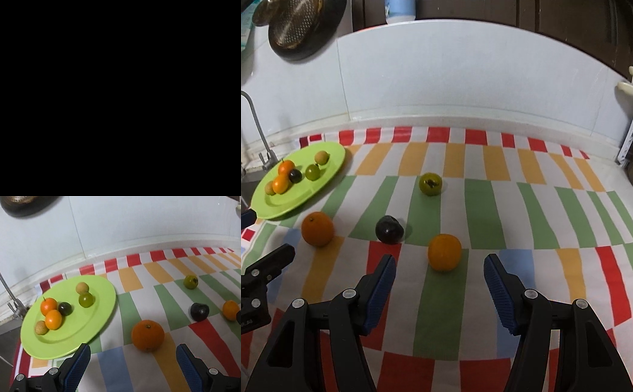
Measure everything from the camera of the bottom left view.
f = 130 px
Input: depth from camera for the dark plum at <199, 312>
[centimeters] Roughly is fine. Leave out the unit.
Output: 16
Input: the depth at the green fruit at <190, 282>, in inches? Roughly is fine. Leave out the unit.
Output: 9
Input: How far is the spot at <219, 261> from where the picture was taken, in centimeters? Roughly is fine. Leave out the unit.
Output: 31
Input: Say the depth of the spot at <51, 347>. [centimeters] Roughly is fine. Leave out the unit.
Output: 17
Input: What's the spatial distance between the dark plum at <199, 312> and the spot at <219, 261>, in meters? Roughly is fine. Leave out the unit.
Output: 0.28
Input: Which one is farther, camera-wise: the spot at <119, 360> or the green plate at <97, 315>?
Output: green plate at <97, 315>
